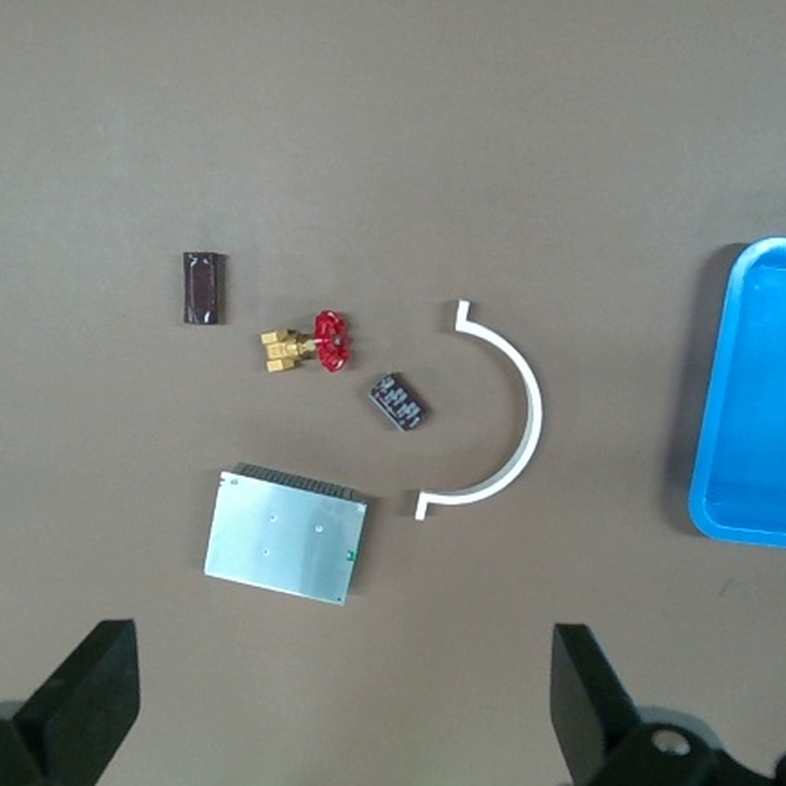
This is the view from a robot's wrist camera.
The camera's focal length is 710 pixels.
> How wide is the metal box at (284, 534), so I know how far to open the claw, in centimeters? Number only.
13.0
